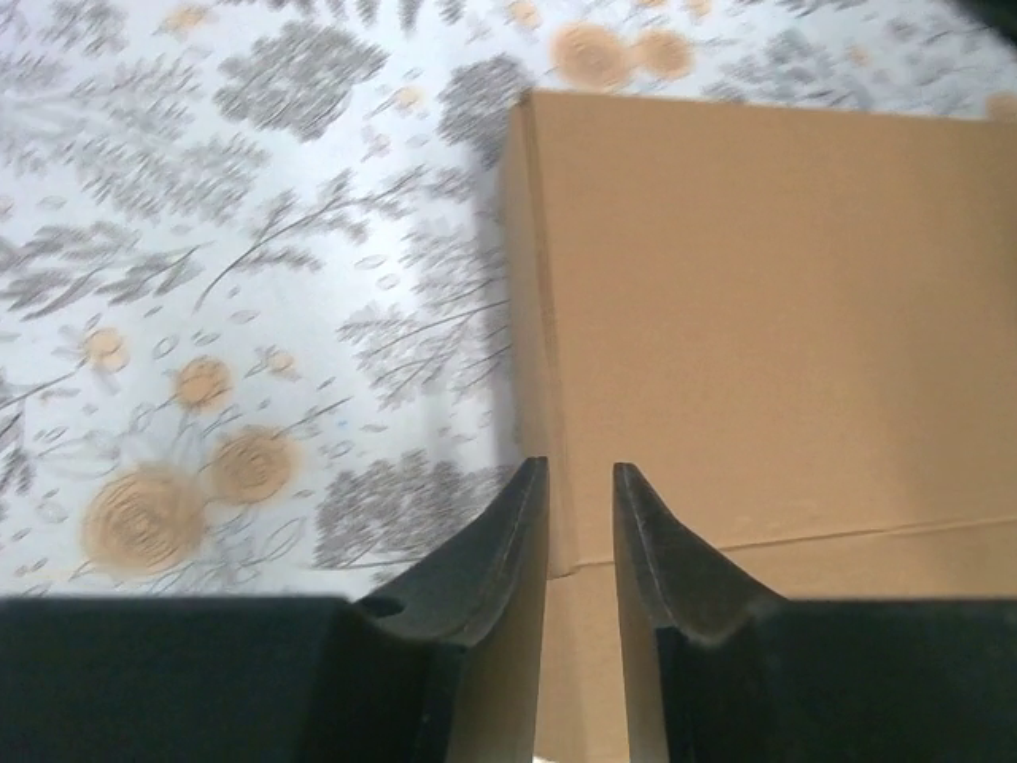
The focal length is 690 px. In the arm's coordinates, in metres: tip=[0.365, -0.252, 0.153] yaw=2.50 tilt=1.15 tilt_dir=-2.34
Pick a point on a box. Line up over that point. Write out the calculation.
Box: pixel (803, 337)
Spot straight below the gripper: (499, 519)
Gap right in the picture ≈ 0.108 m
Gap up in the picture ≈ 0.067 m
Picture right, in the arm's axes = (cos(yaw), sin(yaw)) = (cos(2.50), sin(2.50)) = (-0.801, 0.598)
Picture up, in the arm's axes = (-sin(yaw), cos(yaw)) = (-0.598, -0.801)
Move = gap right * picture right + gap up * picture up = 0.108 * (-0.801, 0.598) + 0.067 * (-0.598, -0.801) = (-0.127, 0.011) m
Target = tip + move = (0.365, -0.252) + (-0.127, 0.011) = (0.238, -0.241) m
Distance to move = sqrt((-0.127)^2 + 0.011^2) = 0.127 m
Lined up before moving (within 0.02 m)? 0.127 >= 0.02, so no
